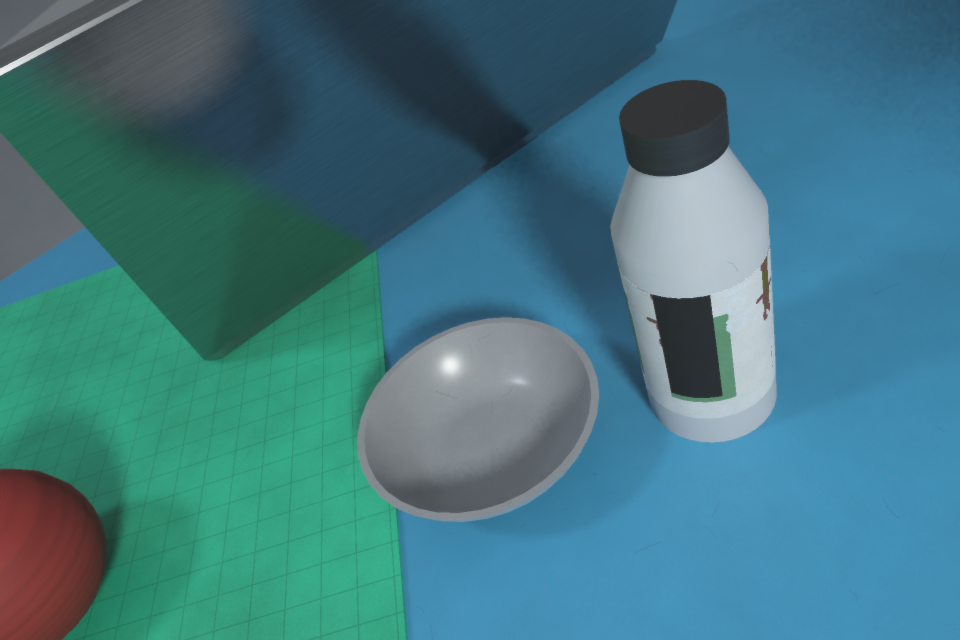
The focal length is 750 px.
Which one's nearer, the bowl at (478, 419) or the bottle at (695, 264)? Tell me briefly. It's the bottle.
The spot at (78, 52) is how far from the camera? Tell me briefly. Roughly 21.3 cm.
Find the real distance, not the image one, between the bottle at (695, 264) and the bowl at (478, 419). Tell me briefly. 13.1 cm or so.
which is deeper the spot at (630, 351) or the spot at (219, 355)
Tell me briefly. The spot at (219, 355) is further away.
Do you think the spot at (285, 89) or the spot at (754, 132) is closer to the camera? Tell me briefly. The spot at (285, 89), I think.
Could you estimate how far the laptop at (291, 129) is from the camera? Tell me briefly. About 30.3 cm from the camera.
